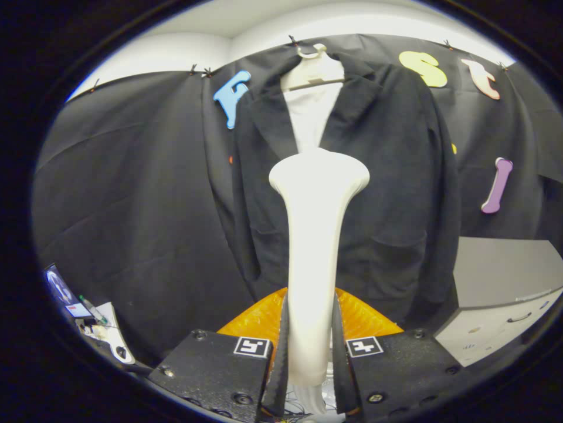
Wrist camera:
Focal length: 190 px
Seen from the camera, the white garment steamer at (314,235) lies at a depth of 131 millimetres.
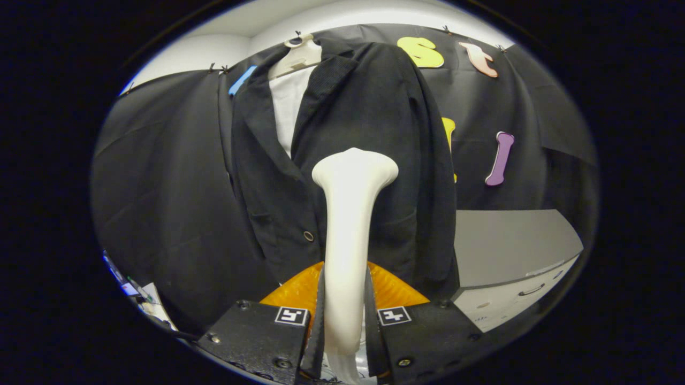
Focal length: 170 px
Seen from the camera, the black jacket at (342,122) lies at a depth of 237 millimetres.
